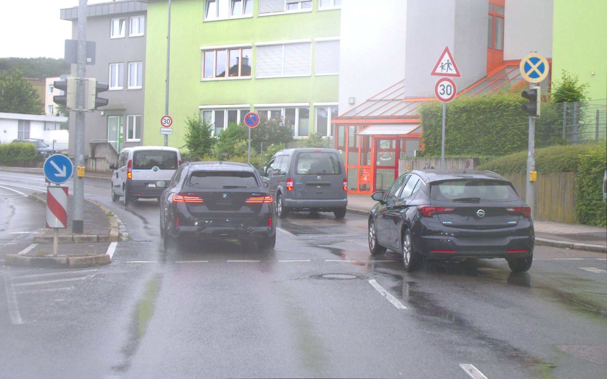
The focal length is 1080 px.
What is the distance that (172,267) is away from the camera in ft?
51.1

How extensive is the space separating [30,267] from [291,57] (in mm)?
41254

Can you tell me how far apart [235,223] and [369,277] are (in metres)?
3.56

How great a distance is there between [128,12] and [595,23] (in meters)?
36.0

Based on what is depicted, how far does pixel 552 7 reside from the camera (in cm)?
4354

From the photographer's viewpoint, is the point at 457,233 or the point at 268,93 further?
the point at 268,93

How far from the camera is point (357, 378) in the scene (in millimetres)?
7807

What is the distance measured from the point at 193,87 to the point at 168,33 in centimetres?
371

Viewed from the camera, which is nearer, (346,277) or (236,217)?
(346,277)

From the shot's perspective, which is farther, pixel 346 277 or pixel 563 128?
pixel 563 128

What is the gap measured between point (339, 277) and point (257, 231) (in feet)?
10.6

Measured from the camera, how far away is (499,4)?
1703 inches

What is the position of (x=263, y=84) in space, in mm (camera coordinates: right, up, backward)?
(-2009, 5281, -57013)

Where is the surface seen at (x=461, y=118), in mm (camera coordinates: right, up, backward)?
(4847, 2019, -32869)

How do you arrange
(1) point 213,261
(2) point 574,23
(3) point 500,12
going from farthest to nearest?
(3) point 500,12 → (2) point 574,23 → (1) point 213,261

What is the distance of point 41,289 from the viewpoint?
41.6 ft

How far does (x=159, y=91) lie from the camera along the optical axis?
204 ft

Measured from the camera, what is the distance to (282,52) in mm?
56210

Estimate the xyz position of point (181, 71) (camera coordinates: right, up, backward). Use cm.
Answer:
(-673, 637, -6086)

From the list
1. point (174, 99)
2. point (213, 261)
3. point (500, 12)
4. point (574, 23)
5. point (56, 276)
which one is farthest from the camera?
point (174, 99)

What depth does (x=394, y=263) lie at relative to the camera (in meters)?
17.0

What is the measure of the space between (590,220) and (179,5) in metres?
40.7

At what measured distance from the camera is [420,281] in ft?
47.3
